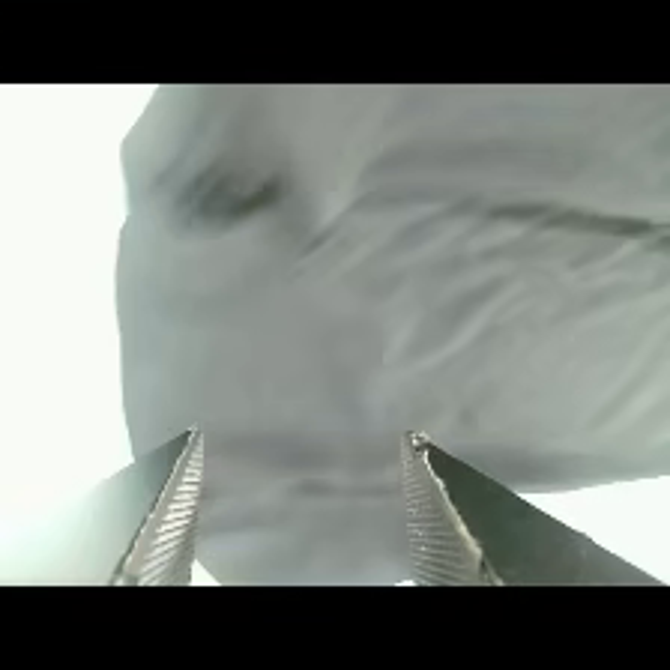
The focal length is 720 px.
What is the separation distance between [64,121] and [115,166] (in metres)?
0.021

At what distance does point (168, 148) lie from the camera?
0.232 meters

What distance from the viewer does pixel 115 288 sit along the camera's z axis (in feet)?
0.842

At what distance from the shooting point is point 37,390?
0.270m

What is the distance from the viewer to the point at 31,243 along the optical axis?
0.768 ft

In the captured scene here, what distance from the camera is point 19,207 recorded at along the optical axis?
225mm

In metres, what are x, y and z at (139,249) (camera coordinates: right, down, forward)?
(-0.060, -0.034, 0.251)

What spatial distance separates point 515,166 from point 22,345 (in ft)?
0.675

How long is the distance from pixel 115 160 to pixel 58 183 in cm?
1.9

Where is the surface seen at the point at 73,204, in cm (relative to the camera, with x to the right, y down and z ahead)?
(-7.7, -4.6, 23.2)

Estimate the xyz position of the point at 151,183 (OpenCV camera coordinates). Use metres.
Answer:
(-0.053, -0.054, 0.237)

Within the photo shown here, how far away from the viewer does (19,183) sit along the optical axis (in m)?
0.221

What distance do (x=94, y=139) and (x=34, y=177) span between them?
0.87 inches

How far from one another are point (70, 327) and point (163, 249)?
0.044 meters

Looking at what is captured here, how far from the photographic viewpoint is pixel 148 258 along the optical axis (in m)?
0.254

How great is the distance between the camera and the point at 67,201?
230 mm

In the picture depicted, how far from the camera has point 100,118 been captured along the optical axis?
0.218 metres

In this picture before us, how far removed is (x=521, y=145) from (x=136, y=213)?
15.6cm
